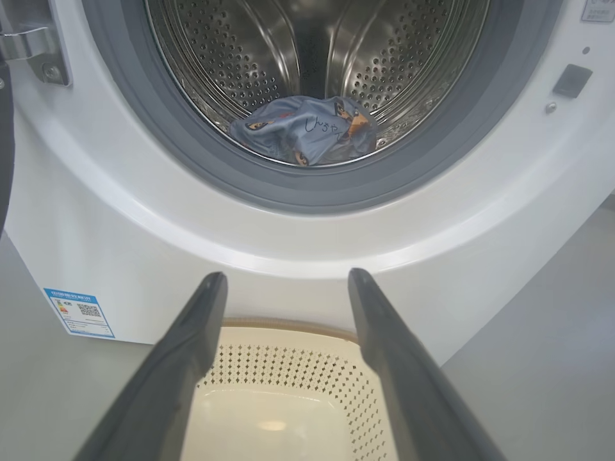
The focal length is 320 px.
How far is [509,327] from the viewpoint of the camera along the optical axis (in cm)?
64.7

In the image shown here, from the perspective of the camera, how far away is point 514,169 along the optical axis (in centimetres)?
28.2

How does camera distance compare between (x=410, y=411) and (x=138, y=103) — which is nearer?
(x=410, y=411)

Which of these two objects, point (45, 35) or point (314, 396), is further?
point (314, 396)

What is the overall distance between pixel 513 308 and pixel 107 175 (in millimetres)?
792

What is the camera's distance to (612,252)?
3.144ft

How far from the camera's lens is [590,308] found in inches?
29.10

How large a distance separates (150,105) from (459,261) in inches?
13.17

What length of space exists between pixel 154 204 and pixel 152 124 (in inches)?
3.30

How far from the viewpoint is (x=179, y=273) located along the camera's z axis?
0.349 meters

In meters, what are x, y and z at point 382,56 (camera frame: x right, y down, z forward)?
(0.129, -0.303, 0.529)

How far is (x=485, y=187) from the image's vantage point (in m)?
0.295

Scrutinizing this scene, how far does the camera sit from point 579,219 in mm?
301

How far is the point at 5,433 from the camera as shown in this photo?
0.362m

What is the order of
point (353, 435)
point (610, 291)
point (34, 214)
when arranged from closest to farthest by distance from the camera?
point (34, 214)
point (353, 435)
point (610, 291)

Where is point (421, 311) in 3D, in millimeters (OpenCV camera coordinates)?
(142, 102, 398)

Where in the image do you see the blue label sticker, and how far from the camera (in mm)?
(77, 312), 404 mm

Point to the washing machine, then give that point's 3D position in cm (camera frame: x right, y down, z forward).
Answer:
(97, 212), at (-20.5, -1.8, 29.1)

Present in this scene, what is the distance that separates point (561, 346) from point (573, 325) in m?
0.087
